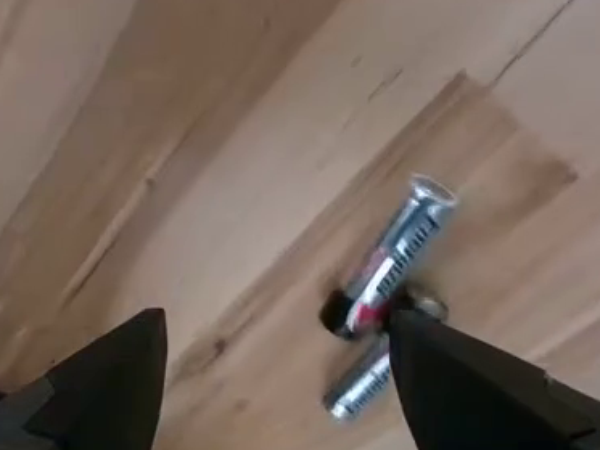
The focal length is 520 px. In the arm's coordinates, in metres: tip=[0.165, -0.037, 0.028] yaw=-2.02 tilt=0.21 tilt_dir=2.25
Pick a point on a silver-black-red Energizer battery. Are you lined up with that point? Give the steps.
Silver-black-red Energizer battery: at (357, 302)
Going straight down, the gripper lands at: (288, 232)
Gap right in the image: about 0.020 m
Gap up in the image: about -0.019 m
Image right, in the arm's axes = (cos(yaw), sin(yaw)) = (cos(-2.02), sin(-2.02)) = (-0.434, -0.901)
Image up, in the arm's axes = (-sin(yaw), cos(yaw)) = (0.901, -0.434)
Move = gap right * image right + gap up * image up = 0.020 * (-0.434, -0.901) + (-0.019) * (0.901, -0.434) = (-0.026, -0.010) m
Target = tip + move = (0.165, -0.037) + (-0.026, -0.010) = (0.139, -0.047) m
Distance to move = sqrt((-0.026)^2 + (-0.010)^2) = 0.028 m
Lined up (within 0.02 m)? 0.028 >= 0.02, so no
